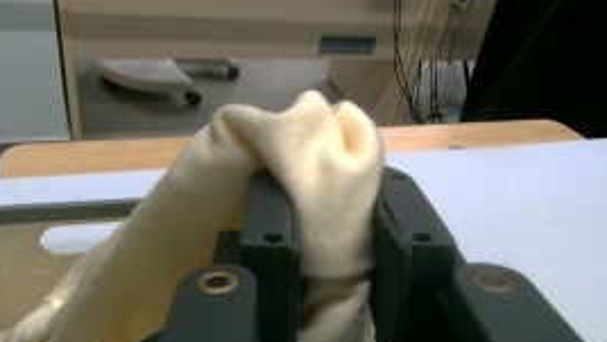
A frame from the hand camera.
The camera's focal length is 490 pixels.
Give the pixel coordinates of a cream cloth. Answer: x=295, y=186
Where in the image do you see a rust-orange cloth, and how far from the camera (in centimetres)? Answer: No rust-orange cloth in view, so I can't say.
